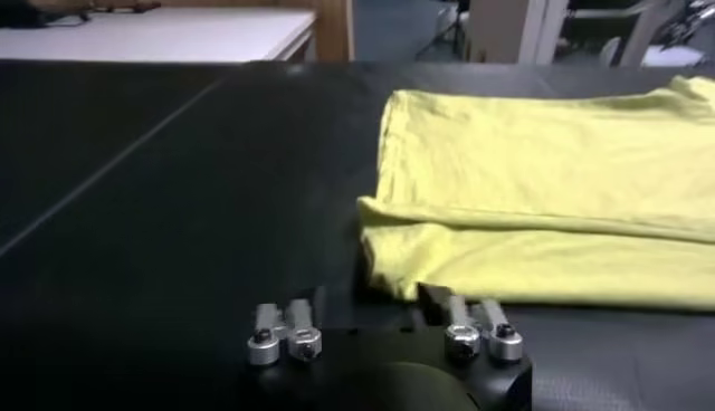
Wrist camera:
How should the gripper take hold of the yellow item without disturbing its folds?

Pinch the folded layers together gently.

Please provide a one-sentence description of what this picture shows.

A piece of folded yellow fabric lies on a black surface in front of a robotic gripper, with a white-topped table and other furnishings in the background.

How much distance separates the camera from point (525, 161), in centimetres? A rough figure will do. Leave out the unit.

37

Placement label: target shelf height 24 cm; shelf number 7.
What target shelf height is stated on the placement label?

The stated target shelf height is 24 cm.

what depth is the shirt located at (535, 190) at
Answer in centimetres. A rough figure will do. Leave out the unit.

33

